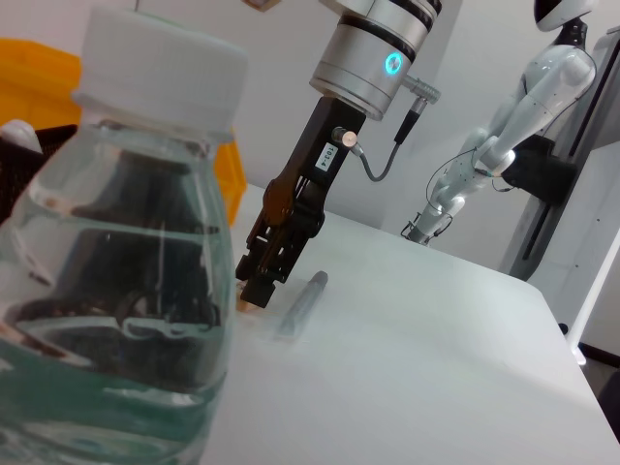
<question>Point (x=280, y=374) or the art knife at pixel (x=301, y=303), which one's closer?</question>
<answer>point (x=280, y=374)</answer>
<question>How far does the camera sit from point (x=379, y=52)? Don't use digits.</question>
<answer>thirty-five centimetres</answer>
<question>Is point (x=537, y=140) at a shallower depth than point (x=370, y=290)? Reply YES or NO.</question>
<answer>NO</answer>
